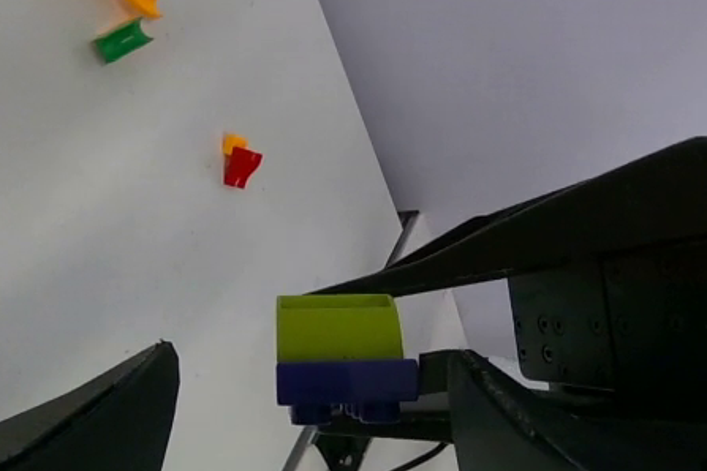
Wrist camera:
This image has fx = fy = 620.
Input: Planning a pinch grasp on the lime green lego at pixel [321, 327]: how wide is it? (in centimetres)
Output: 1.7 cm
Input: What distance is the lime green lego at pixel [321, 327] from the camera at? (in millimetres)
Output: 158 mm
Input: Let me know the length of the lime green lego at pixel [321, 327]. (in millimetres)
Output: 31 mm
